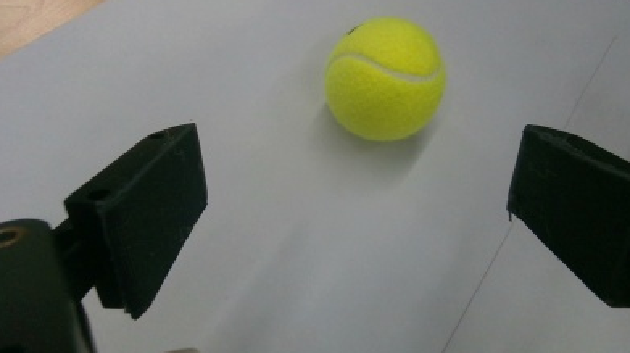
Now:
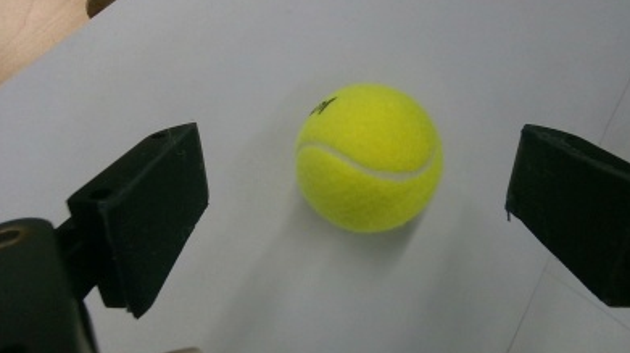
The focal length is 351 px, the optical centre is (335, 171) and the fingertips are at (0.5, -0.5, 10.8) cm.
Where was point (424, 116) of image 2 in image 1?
[431, 41]
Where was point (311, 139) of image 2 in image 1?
[342, 51]
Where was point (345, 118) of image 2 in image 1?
[371, 33]
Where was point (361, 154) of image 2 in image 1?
[383, 57]
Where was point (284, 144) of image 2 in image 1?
[310, 80]
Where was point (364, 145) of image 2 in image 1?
[386, 51]
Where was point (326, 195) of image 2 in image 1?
[352, 94]
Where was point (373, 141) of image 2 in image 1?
[392, 47]
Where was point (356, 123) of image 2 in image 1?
[380, 36]
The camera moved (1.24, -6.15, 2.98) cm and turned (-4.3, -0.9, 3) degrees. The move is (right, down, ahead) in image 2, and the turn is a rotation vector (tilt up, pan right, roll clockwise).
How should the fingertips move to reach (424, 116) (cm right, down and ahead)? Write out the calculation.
In image 1: (431, 41)
Lens distortion: small
Without the rotation = (431, 41) rotated by (4.3, 0.9, -3) degrees = (432, 4)
Disparity in y = 4 - 116 = -112 px
Pixels from centre = 4 - 171 = -167 px
Depth = (focal length * move down - pixels from centre * move ahead) / disparity = (351 * (-6.15) - (-167) * 2.98) / (-112) = (-2158.65 - (-497.66)) / (-112) = -1660.99 / (-112) = 14.8 cm
Right of the camera = (x - centre x) * depth / focal length = (424 - 335) * 14.8 / 351 = 3.8 cm
Down from the camera = (y - centre y) * depth / focal length = (116 - 171) * 14.8 / 351 = -2.3 cm
From the fingertips = (right, down, depth) - fingertips = (3.8, -2.3, 14.8) - (0.5, -0.5, 10.8) = (3.3, -1.8, 4.0) cm
Between the fingers? no
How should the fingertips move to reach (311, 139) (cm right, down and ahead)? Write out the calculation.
In image 1: (342, 51)
Lens distortion: small
Without the rotation = (342, 51) rotated by (4.3, 0.9, -3) degrees = (341, 20)
Disparity in y = 20 - 139 = -119 px
Pixels from centre = 20 - 171 = -151 px
Depth = (focal length * move down - pixels from centre * move ahead) / disparity = (351 * (-6.15) - (-151) * 2.98) / (-119) = (-2158.65 - (-449.98)) / (-119) = -1708.67 / (-119) = 14.4 cm
Right of the camera = (x - centre x) * depth / focal length = (311 - 335) * 14.4 / 351 = -1.0 cm
Down from the camera = (y - centre y) * depth / focal length = (139 - 171) * 14.4 / 351 = -1.3 cm
From the fingertips = (right, down, depth) - fingertips = (-1.0, -1.3, 14.4) - (0.5, -0.5, 10.8) = (-1.5, -0.8, 3.6) cm
Between the fingers? no
